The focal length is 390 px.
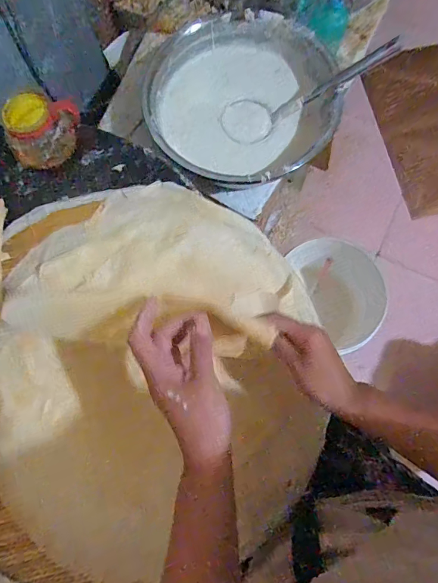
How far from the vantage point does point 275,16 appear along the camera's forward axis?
0.795m

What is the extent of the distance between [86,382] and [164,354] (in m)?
0.221

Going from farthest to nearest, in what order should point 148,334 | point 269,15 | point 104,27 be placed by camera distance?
point 104,27 → point 269,15 → point 148,334

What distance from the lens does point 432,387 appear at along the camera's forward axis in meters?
1.409

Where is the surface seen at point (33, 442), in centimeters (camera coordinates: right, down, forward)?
(-24.7, 20.2, 51.3)

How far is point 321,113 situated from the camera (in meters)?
0.785

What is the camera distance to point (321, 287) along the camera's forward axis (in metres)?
1.294

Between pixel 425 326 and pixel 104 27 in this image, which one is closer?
pixel 104 27

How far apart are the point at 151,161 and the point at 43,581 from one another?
59.9 cm

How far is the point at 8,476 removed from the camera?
504mm

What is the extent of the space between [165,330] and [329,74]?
69.1 cm

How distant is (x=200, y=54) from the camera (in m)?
0.818

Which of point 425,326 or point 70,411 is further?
point 425,326

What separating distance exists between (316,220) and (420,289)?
0.475 m

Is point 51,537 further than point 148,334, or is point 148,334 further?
point 51,537

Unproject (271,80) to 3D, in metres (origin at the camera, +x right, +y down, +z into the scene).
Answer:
(0.113, -0.455, 0.829)

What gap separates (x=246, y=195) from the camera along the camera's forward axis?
2.740 ft

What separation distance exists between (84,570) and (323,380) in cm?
38.3

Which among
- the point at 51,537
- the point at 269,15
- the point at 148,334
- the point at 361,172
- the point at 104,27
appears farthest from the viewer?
the point at 361,172

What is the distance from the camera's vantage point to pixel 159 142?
0.757 metres

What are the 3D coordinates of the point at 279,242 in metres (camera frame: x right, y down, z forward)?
(0.223, -0.182, 1.434)

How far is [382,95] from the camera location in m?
1.629

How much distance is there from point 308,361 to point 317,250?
2.894 feet
